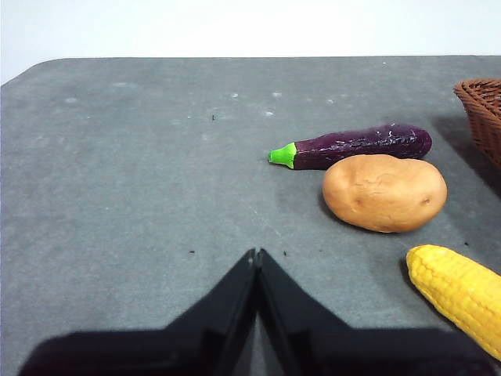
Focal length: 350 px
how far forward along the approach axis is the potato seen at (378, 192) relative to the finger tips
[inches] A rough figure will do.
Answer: approx. 5 inches
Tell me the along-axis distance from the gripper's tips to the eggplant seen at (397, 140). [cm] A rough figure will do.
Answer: approx. 24 centimetres
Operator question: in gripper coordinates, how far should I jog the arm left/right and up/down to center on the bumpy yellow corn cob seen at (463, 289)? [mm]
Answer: 123 millimetres to the right, 58 millimetres down
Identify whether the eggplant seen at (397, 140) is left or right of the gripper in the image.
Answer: right
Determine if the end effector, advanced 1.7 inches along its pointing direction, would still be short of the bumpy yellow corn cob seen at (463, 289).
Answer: yes
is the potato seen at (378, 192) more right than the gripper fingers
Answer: yes
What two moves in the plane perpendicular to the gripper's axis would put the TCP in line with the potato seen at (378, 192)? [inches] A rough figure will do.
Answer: 4 inches to the right, 1 inch down
